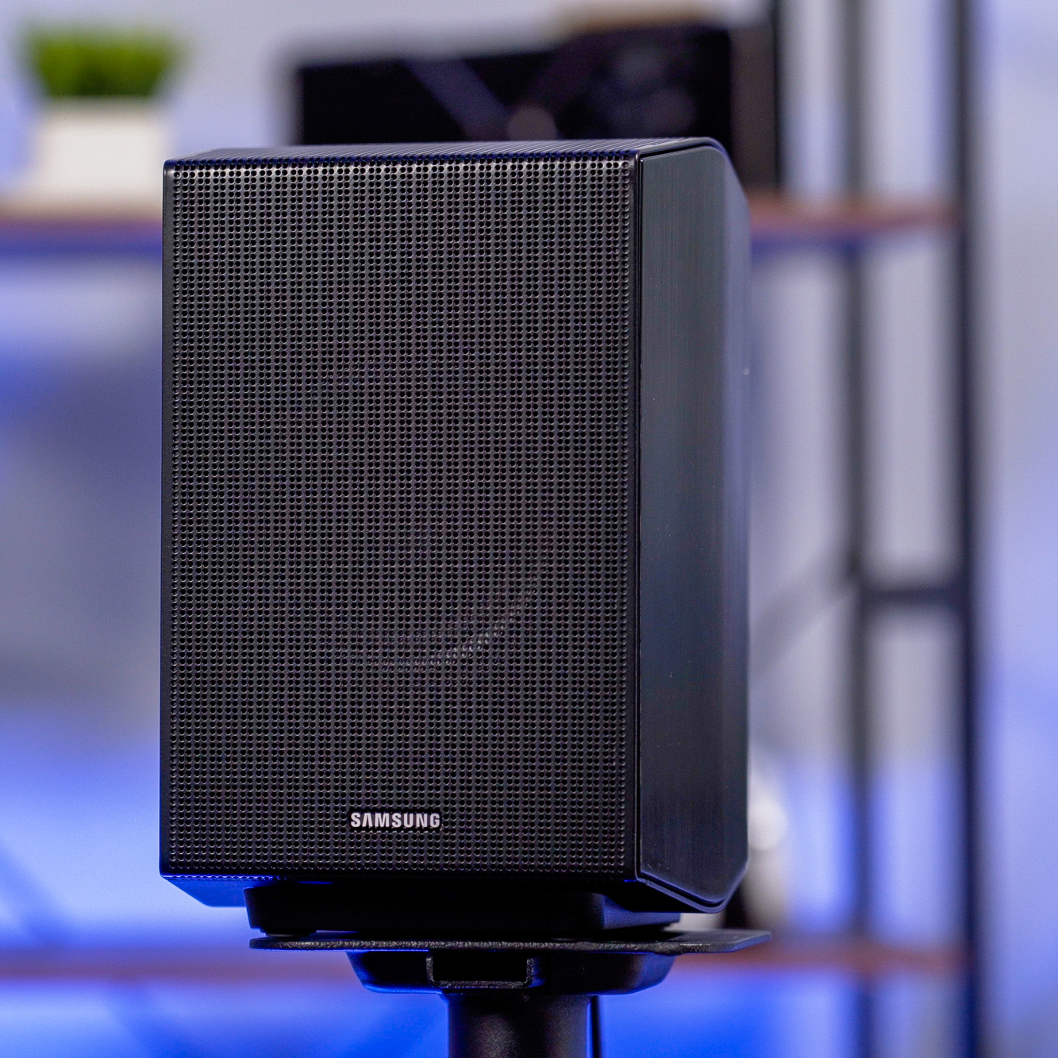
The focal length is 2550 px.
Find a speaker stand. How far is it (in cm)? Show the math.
Pixel: (517, 980)
Endpoints: (255, 947), (765, 937)
Span in the image = sqrt((765 - 255)**2 + (947 - 937)**2) = 510 px
True span ~ 13.4 cm
Depth = focal length * true span / span in the image = 2550 * 13.4 / 510 = 67.0 cm
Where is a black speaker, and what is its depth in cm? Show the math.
Pixel: (454, 534)
Endpoints: (448, 928), (460, 147)
Span in the image = sqrt((460 - 448)**2 + (928 - 147)**2) = 781 px
True span ~ 20.0 cm
Depth = focal length * true span / span in the image = 2550 * 20.0 / 781 = 65.3 cm
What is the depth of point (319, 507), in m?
0.655
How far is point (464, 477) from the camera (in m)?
0.651
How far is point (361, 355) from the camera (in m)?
0.655
